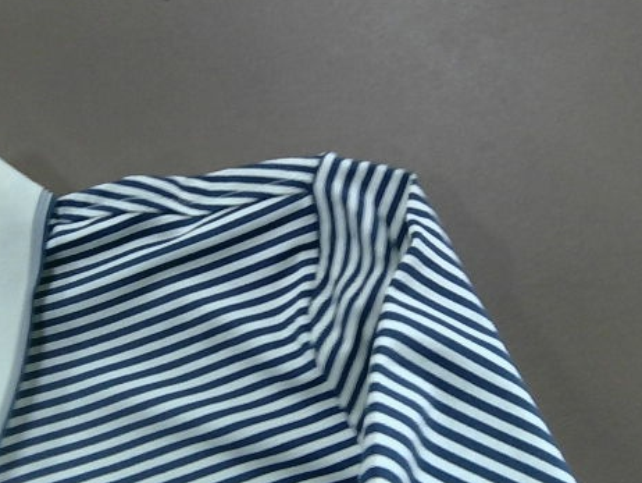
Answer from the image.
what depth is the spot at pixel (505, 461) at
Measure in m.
~0.176 m
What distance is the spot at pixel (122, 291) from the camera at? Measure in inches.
~9.6 in
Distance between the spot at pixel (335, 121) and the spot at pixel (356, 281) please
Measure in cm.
~6.7 cm
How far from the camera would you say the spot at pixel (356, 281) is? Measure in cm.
~22.1 cm
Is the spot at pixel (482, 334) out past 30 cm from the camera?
no
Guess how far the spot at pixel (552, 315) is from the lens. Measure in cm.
~22.0 cm
